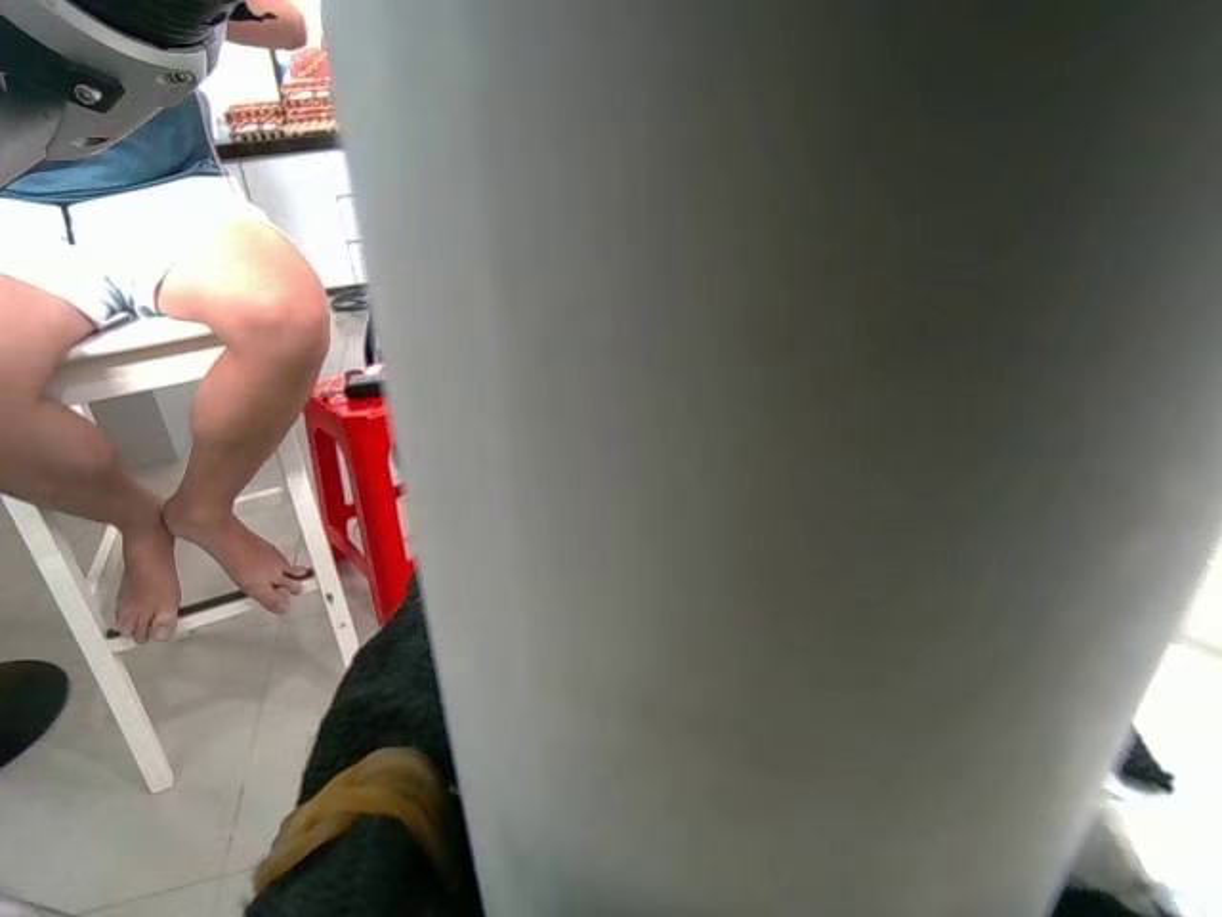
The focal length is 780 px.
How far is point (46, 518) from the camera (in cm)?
88.3
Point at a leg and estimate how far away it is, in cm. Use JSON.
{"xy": [249, 285], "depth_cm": 86.7}
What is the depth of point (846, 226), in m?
0.045
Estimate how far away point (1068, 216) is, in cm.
4.4
